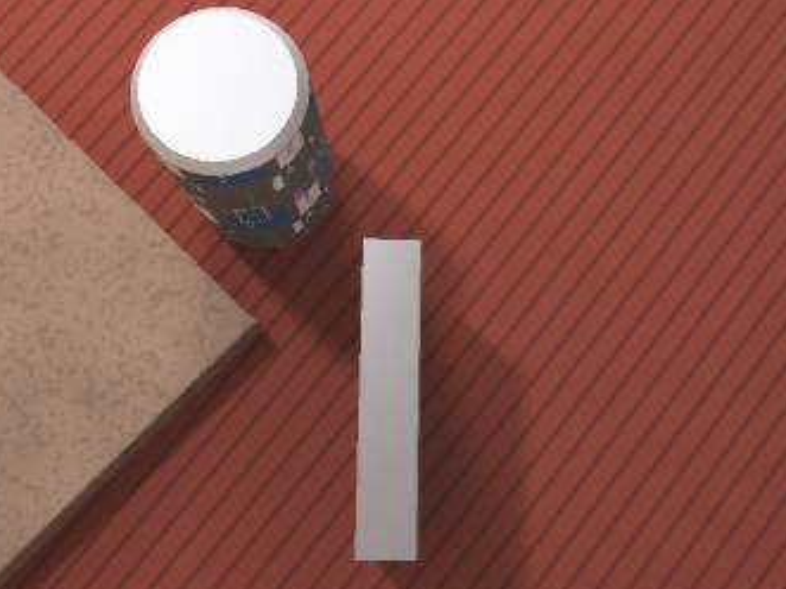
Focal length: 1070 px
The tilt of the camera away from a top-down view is 11°.
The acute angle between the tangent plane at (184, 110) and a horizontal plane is 0°.
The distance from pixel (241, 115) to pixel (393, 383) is 115 mm.
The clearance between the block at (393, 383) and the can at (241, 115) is 38 mm.
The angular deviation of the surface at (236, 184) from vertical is 1°.
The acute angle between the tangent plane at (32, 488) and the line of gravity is 90°.
